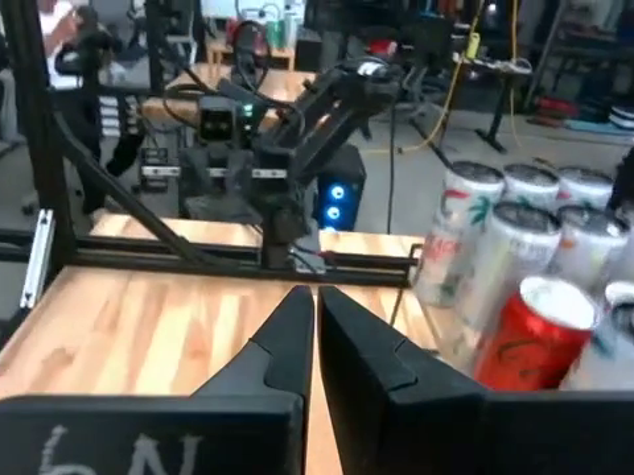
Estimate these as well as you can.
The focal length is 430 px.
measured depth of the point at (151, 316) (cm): 63
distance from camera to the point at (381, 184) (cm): 330
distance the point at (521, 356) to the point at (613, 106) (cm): 531
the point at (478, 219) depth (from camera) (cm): 43
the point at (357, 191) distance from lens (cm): 225
